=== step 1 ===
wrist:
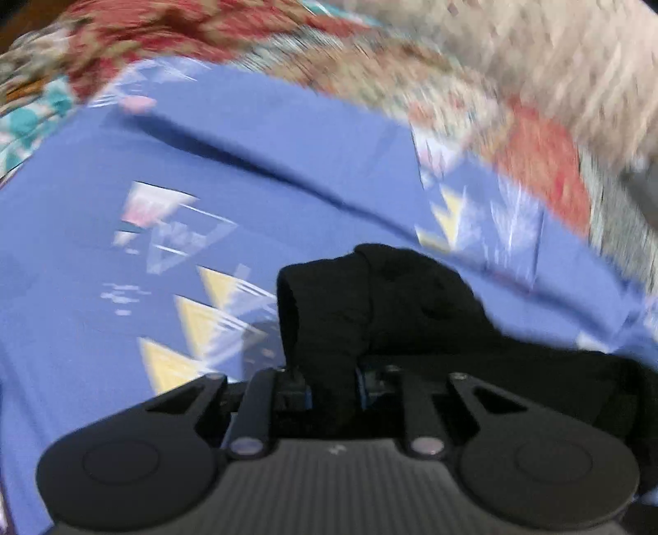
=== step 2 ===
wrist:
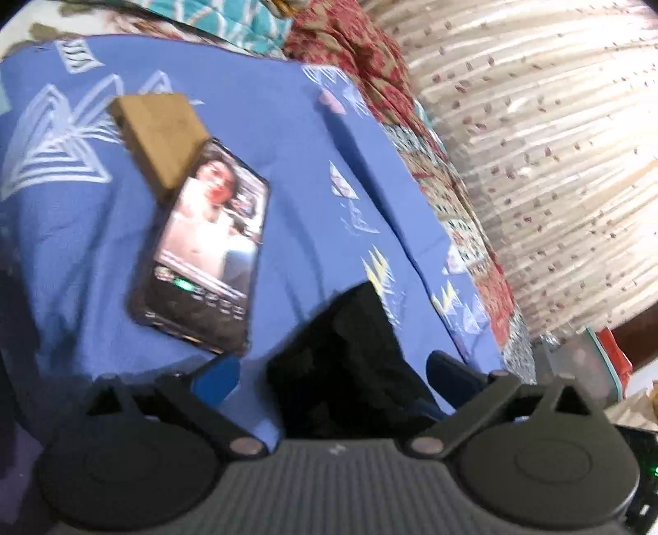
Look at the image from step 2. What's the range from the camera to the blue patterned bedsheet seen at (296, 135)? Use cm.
Estimated at 38.9 cm.
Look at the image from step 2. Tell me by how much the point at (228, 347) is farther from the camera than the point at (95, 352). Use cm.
Roughly 5.3 cm farther from the camera.
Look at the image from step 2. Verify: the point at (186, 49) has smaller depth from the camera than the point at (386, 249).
yes
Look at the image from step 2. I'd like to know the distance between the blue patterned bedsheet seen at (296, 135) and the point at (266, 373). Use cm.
About 33.5 cm.
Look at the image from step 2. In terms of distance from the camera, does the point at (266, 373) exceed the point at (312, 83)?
no
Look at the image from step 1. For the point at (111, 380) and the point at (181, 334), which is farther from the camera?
The point at (181, 334) is farther.
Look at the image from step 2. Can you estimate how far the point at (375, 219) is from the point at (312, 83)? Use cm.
The distance is about 31.1 cm.
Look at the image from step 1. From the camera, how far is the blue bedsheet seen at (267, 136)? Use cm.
About 33.2 cm.
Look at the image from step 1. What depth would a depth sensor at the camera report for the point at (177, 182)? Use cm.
28.7 cm or so.
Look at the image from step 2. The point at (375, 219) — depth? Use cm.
Roughly 52.4 cm from the viewpoint.
